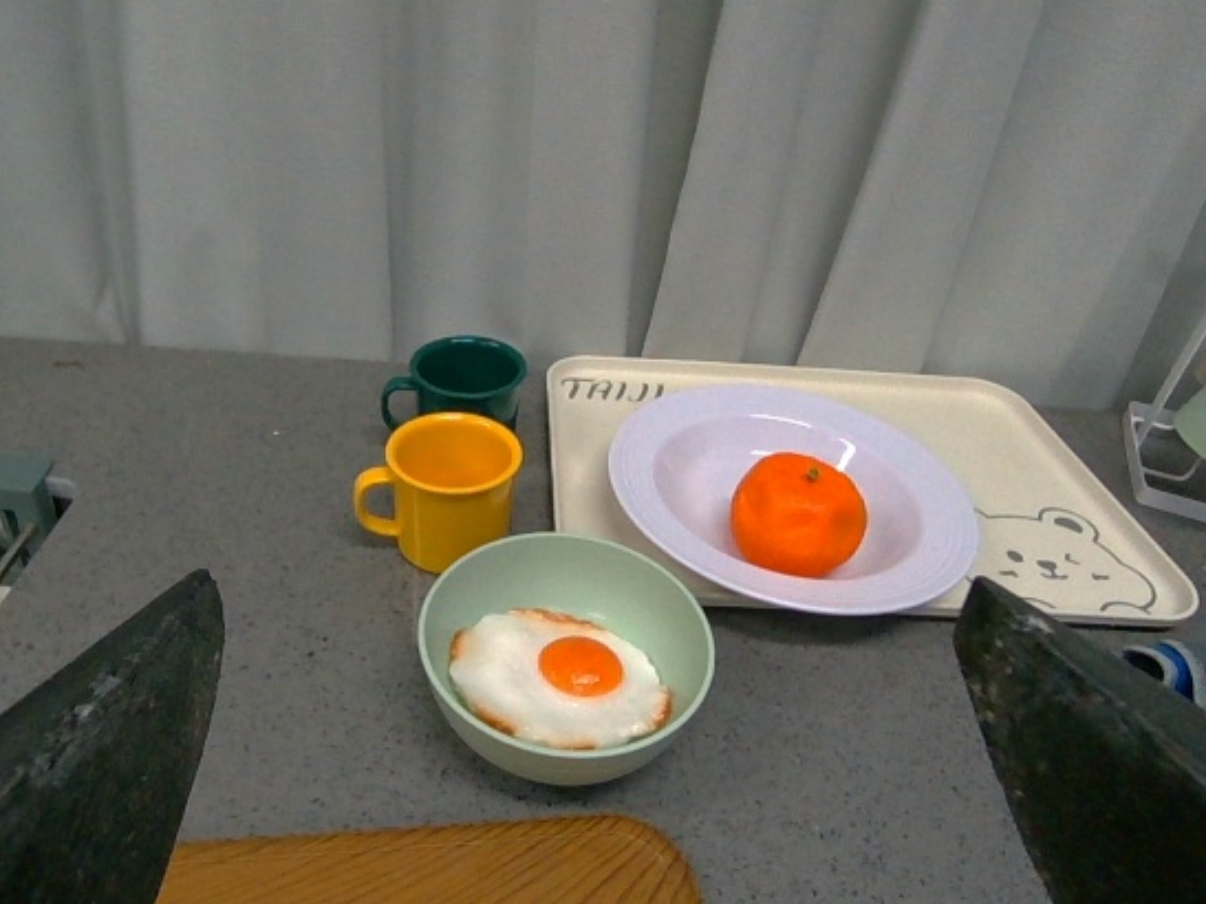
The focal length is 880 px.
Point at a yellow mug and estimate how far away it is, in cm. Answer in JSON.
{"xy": [450, 468], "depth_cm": 53.2}
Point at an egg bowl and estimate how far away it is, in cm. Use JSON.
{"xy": [603, 583], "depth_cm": 46.0}
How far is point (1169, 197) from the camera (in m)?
0.619
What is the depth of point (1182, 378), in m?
0.659
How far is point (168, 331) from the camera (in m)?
0.728
